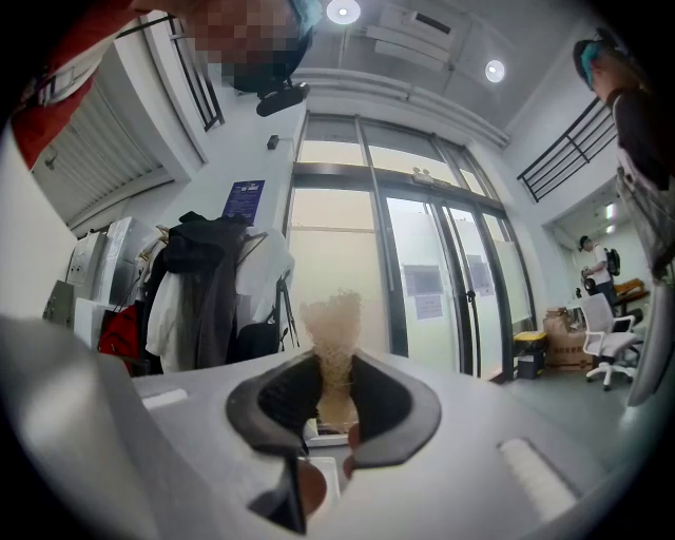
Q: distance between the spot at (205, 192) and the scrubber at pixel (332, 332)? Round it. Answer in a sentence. A string stretched from the spot at (205, 192) to the scrubber at pixel (332, 332) would measure 6 feet.
